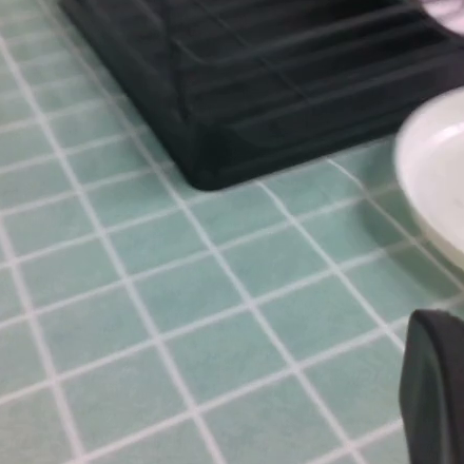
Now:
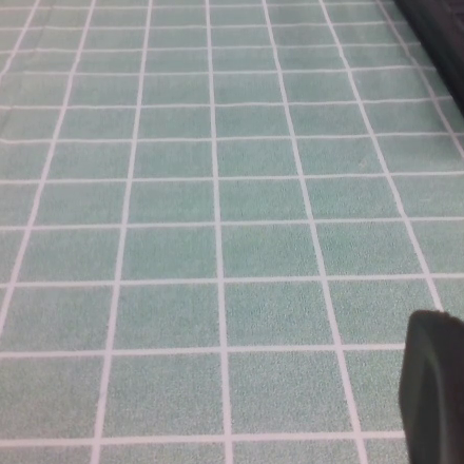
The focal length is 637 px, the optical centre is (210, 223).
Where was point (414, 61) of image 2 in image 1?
[106, 92]
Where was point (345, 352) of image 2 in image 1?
out of view
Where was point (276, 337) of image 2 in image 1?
out of view
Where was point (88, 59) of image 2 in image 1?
out of view
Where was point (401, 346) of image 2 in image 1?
[144, 434]
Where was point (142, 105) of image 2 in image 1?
out of view
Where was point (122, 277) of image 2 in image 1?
out of view
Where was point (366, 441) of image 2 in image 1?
out of view
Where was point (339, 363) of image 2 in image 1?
out of view
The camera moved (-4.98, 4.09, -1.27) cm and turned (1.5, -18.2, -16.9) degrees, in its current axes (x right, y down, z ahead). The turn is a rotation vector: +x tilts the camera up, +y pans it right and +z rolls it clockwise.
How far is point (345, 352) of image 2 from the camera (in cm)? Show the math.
Match in image 1: out of view, so can't triangulate
Depth ≈ 26.8 cm
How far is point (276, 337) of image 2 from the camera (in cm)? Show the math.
Match in image 1: out of view, so can't triangulate
Depth ≈ 27.4 cm
